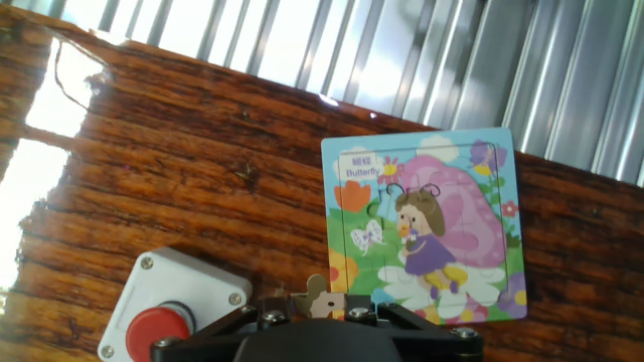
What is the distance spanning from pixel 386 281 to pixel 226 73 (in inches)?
7.97

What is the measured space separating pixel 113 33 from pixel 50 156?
0.346 ft

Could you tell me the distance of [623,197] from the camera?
0.360 m

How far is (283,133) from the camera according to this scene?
35.4 cm

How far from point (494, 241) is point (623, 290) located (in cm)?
11.0

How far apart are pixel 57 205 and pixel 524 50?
38.3 centimetres

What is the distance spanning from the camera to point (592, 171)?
0.362 m

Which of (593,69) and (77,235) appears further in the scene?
(593,69)

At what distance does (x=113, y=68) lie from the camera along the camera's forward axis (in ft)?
1.157

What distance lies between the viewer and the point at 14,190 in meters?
0.345

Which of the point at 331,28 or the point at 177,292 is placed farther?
the point at 331,28

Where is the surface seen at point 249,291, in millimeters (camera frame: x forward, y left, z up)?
(296, 50, -74)

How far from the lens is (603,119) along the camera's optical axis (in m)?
0.365

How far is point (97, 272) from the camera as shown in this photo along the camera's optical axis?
0.343 m

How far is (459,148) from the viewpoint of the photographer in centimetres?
35.3

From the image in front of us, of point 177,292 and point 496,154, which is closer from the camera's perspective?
point 177,292

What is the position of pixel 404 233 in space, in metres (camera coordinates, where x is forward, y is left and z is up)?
(0.347, -0.060, -0.044)

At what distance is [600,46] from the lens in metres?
0.368

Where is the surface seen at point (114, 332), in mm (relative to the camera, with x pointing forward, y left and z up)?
(275, 127, -94)

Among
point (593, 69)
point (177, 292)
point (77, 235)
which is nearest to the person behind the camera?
point (177, 292)

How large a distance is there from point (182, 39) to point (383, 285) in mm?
246

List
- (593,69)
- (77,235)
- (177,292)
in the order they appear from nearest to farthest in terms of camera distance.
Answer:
1. (177,292)
2. (77,235)
3. (593,69)

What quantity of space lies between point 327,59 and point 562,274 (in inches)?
9.80
